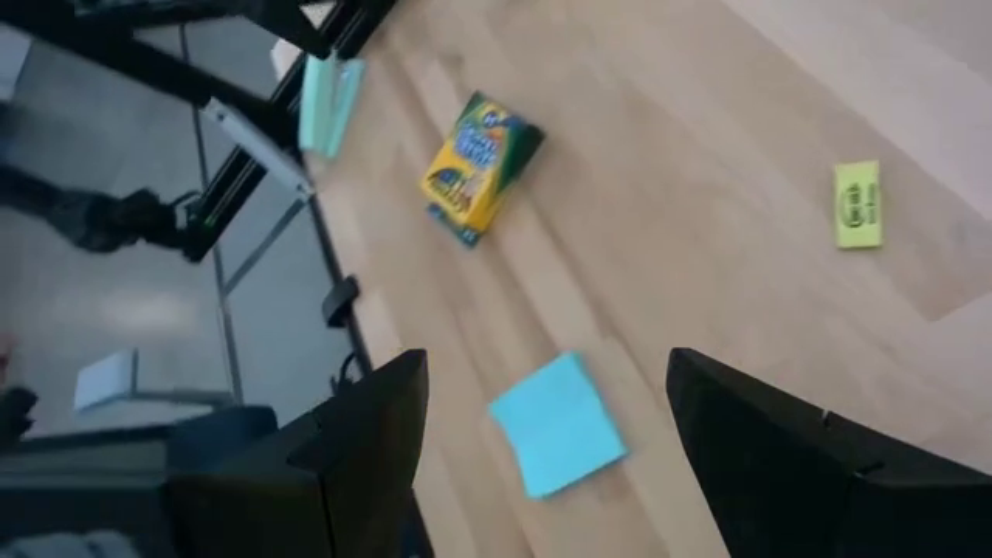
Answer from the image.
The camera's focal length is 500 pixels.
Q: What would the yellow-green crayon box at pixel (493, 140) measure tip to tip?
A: 11.6 centimeters
